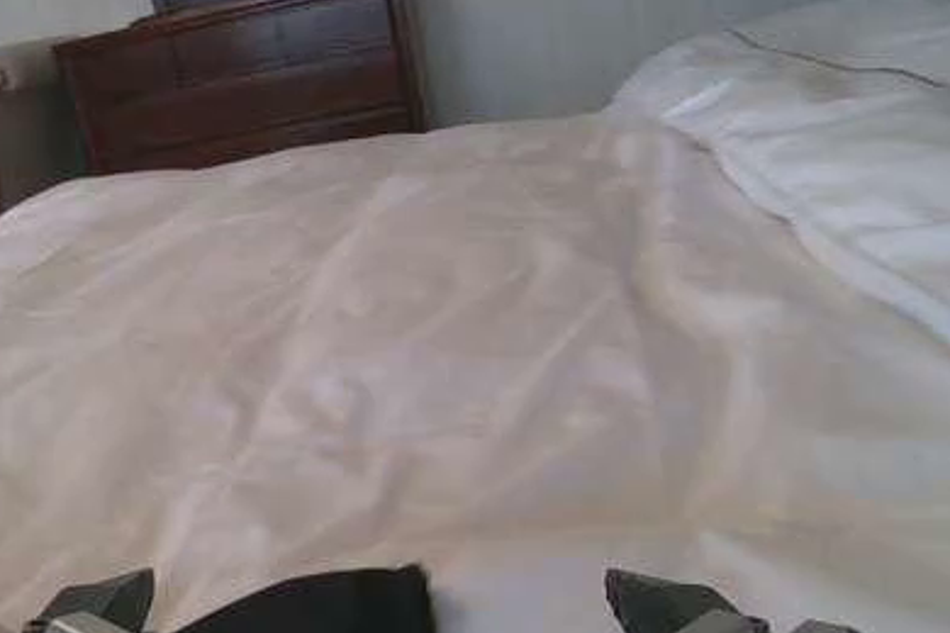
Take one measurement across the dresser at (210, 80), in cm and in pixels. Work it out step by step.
True span ≈ 113.5 cm
Opposite edges: (75, 104), (413, 46)
Span in the image = √((413 − 75)² + (104 − 46)²) = 343 px
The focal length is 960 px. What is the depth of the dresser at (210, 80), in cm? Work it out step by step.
Depth = focal length × true span / span in the image = 960 × 113.5 / 343 = 317.7 cm
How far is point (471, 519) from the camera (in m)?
0.472
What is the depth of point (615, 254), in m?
0.759
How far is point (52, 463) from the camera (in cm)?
63.0
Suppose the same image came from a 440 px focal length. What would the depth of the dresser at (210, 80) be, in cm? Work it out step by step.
Depth = focal length × true span / span in the image = 440 × 113.5 / 343 = 145.6 cm
